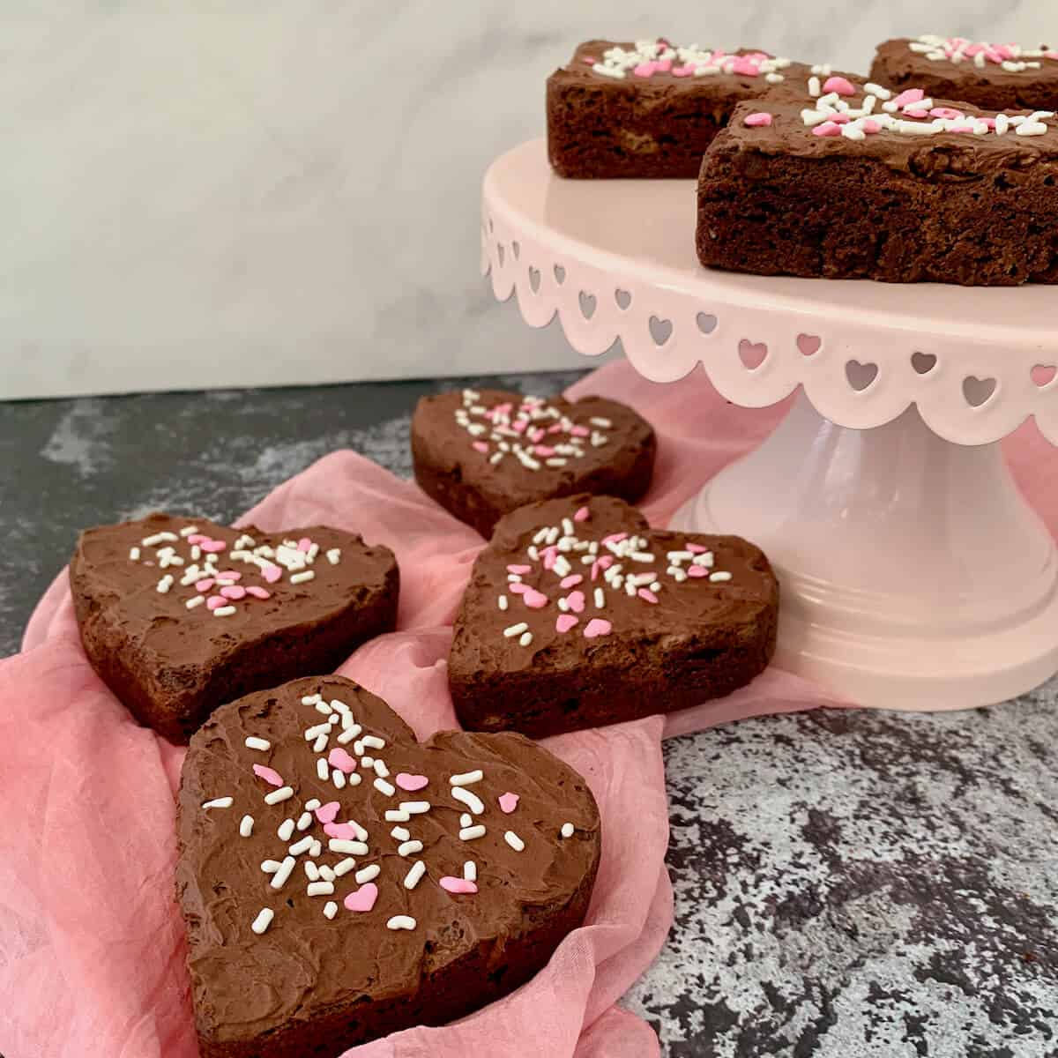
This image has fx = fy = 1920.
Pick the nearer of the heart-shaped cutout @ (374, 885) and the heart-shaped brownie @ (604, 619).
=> the heart-shaped cutout
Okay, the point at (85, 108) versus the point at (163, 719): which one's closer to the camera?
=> the point at (163, 719)
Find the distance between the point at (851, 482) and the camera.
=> about 18.0 in
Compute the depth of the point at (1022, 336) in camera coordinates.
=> about 14.5 in
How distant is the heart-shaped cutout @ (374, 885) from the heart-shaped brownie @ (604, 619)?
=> about 3.6 in
